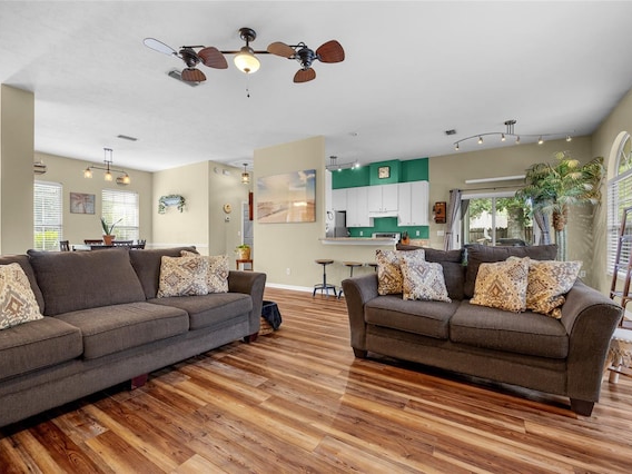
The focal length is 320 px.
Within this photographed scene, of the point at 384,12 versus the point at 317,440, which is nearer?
the point at 317,440

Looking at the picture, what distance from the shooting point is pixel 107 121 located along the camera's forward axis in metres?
5.10

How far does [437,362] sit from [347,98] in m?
3.28

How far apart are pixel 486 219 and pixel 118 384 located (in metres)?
6.88

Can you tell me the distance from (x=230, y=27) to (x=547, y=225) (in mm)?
6187

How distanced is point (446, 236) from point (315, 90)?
4.50m

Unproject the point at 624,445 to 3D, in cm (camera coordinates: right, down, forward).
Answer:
(159, 107, 158)

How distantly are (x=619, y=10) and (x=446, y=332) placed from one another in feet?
9.32

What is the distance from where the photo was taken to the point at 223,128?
17.6 ft

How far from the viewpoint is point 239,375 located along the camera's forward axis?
246cm

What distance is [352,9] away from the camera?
8.09ft

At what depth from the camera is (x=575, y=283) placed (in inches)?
94.9

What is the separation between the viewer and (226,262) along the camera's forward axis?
129 inches

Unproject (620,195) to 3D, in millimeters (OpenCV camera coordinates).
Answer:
(4296, -589, 4343)

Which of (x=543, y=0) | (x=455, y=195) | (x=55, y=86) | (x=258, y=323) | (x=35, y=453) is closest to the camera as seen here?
(x=35, y=453)

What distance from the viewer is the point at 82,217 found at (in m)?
7.57

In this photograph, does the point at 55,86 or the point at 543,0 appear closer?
the point at 543,0

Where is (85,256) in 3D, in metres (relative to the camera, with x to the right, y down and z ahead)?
(-1.93, 0.16, 2.71)

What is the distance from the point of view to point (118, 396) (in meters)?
2.17

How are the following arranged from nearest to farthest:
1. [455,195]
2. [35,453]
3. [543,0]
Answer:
[35,453] < [543,0] < [455,195]

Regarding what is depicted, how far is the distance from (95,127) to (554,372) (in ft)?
22.1

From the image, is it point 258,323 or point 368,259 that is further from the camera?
point 368,259

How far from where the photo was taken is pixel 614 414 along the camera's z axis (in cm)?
185
